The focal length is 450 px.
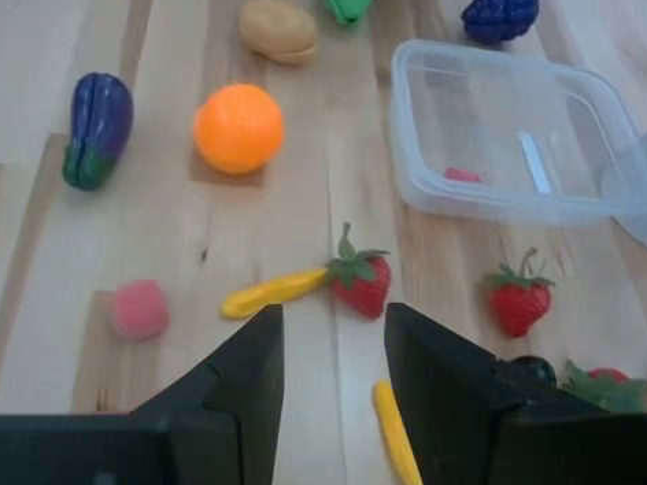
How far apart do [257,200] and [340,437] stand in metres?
0.145

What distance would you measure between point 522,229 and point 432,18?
220 millimetres

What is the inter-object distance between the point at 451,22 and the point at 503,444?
437 millimetres

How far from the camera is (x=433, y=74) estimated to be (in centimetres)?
37.7

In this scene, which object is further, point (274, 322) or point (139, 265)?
point (139, 265)

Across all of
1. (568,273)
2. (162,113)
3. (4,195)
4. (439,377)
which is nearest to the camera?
(439,377)

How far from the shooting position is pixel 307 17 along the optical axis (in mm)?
324

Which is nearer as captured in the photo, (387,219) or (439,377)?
(439,377)

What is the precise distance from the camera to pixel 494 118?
37.1 cm

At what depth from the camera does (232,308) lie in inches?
9.28

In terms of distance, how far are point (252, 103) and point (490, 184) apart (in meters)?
0.186

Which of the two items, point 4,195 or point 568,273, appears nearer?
point 4,195

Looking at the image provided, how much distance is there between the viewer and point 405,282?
0.916 ft

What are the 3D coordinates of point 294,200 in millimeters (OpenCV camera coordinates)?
(-19, -27, 286)

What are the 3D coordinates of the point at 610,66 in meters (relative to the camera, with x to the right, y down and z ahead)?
(0.279, -0.172, 0.450)

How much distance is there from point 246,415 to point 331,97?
1.004 feet

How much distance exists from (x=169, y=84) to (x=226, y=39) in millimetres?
66

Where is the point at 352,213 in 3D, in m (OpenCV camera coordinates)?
(0.019, -0.019, 0.293)

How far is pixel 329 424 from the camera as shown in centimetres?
23.0

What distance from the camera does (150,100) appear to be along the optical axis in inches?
11.50

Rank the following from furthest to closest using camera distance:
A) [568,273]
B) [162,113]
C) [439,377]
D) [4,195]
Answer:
[568,273]
[162,113]
[4,195]
[439,377]

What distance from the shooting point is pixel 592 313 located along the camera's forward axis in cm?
30.6

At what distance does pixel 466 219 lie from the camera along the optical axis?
1.035ft
